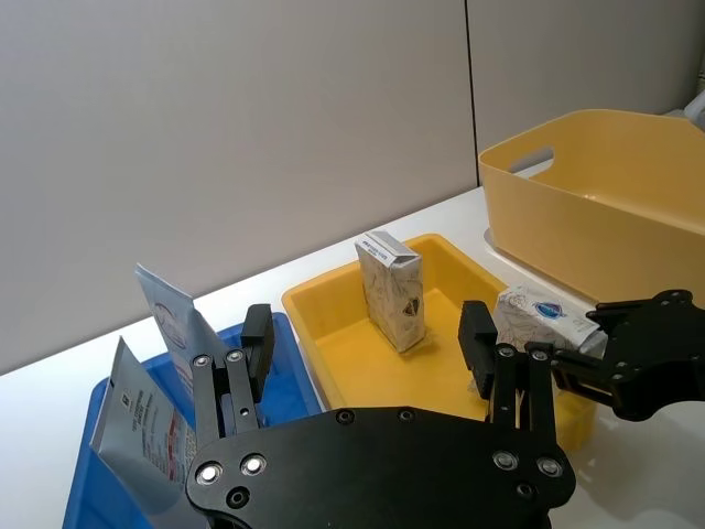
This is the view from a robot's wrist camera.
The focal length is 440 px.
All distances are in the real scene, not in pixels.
distance pixel [164, 81] to pixel [684, 237]: 500 mm
pixel [405, 434] z distance from camera: 118 mm
proximity winner pixel [164, 81] vs pixel [378, 165]: Pixel [164, 81]
viewer distance to pixel [289, 21]: 480 mm
pixel [481, 335] to pixel [289, 21] straight line: 450 mm
pixel [481, 335] distance from viewpoint: 165 mm
